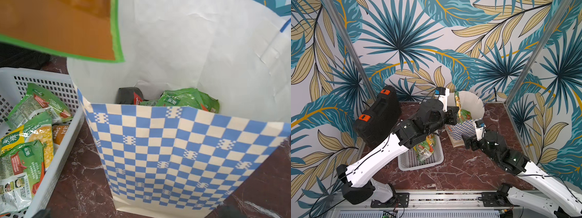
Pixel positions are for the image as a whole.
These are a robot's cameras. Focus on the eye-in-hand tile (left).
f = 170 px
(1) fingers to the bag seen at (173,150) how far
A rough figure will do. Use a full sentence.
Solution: The distance separating the bag seen at (173,150) from the fingertips is 8 centimetres.
